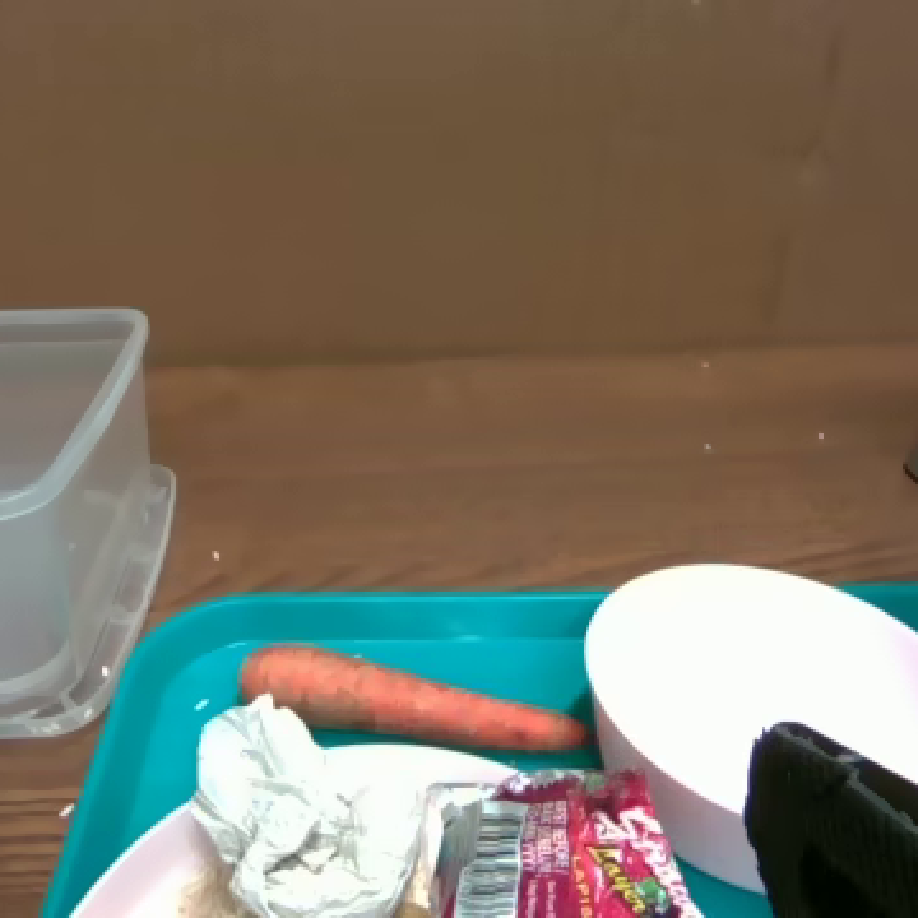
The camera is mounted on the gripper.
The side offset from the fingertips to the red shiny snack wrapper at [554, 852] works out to 5.1 cm to the right.
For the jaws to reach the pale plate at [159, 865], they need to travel 5.9 cm to the left, 14.7 cm down and 9.9 cm forward.
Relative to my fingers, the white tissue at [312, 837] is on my left.
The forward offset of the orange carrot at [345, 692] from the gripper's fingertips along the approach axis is 15.9 cm.
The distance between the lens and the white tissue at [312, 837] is 22.6 cm.
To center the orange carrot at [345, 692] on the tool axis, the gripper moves 0.4 cm to the left and 13.2 cm down.
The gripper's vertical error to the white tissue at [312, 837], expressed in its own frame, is 12.0 cm down.
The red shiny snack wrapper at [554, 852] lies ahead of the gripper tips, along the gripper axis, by 7.4 cm.
